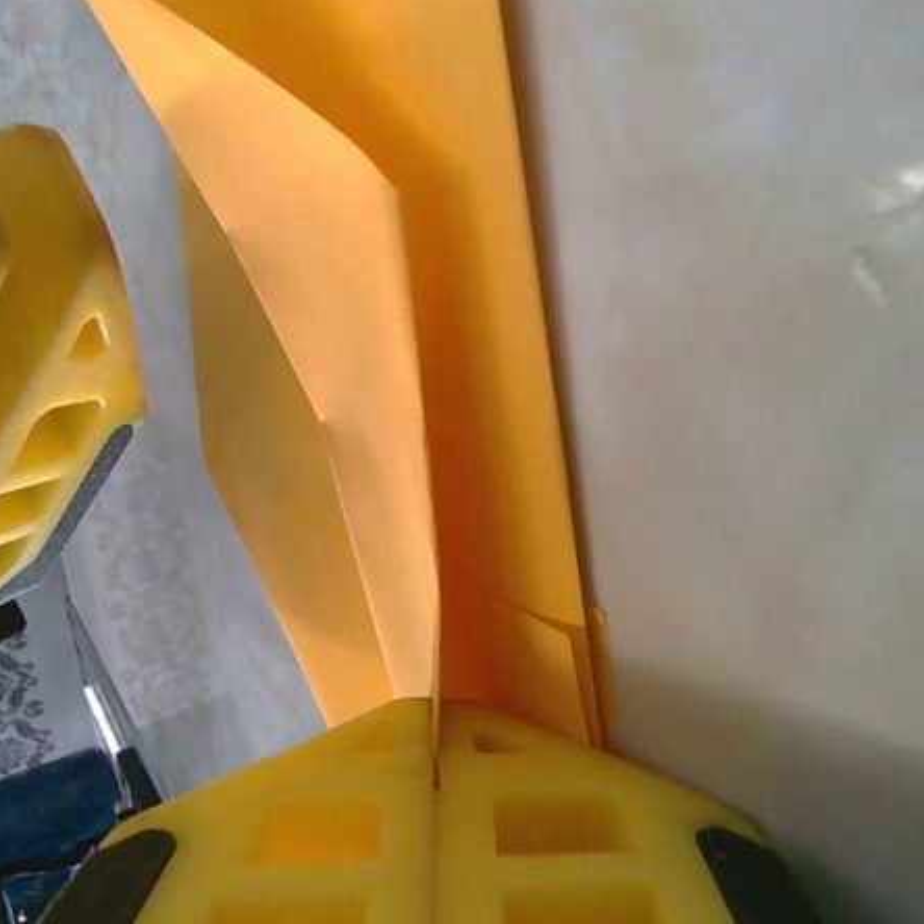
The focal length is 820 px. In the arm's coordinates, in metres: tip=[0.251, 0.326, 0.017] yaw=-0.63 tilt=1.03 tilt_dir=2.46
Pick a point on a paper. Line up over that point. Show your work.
Paper: pixel (323, 75)
Going straight down, the gripper lands at: (496, 714)
Offset right in the picture ≈ -0.023 m
Offset up in the picture ≈ 0.070 m
Picture right, in the arm's axes = (cos(yaw), sin(yaw)) = (cos(-0.63), sin(-0.63)) = (0.808, -0.589)
Picture up, in the arm's axes = (-sin(yaw), cos(yaw)) = (0.589, 0.808)
Move = offset right × picture right + offset up × picture up = -0.023 × (0.808, -0.589) + 0.070 × (0.589, 0.808) = (0.023, 0.070) m
Goal = tip + move = (0.251, 0.326) + (0.023, 0.070) = (0.274, 0.396) m
Distance to move = √(0.023² + 0.070²) = 0.074 m
Lined up to begin with (within 0.02 m)? 0.074 ≥ 0.02, so no
